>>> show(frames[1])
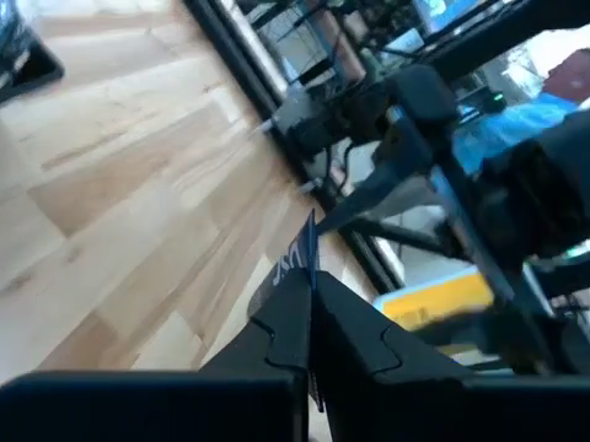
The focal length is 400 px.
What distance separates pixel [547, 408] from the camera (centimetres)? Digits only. 3.6
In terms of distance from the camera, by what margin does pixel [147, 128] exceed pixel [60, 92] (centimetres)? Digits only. 7.0
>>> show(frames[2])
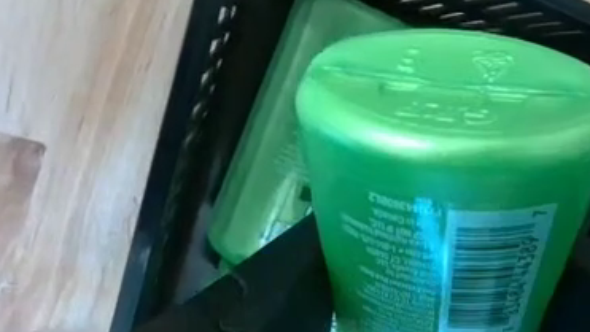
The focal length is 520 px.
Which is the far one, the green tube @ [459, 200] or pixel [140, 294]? pixel [140, 294]
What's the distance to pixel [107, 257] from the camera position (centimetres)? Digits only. 16.8
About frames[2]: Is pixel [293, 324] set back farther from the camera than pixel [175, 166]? Nope.
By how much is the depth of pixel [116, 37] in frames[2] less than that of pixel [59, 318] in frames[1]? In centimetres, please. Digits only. 8.0
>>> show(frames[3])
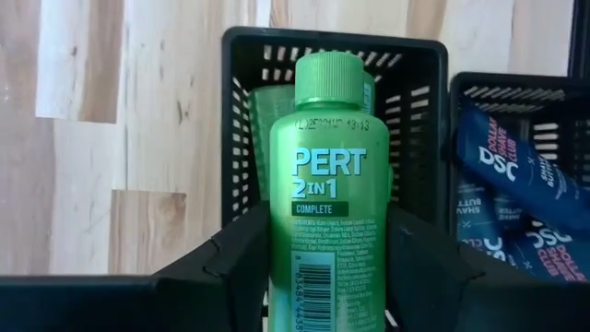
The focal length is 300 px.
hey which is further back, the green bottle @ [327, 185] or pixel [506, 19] pixel [506, 19]
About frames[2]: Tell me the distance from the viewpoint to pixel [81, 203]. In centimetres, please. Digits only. 16.1
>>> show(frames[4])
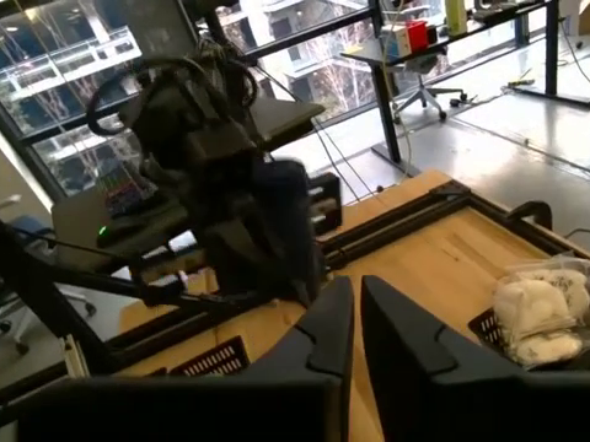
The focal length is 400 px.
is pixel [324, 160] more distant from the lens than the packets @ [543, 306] Yep.
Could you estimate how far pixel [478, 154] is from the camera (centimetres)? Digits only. 259.5
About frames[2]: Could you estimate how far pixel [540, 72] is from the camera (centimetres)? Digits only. 6.8
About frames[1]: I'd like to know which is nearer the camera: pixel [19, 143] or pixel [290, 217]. pixel [19, 143]
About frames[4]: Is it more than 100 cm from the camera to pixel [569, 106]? Yep.
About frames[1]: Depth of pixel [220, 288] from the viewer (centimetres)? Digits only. 35.9
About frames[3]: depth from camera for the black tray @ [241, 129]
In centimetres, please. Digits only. 16.2
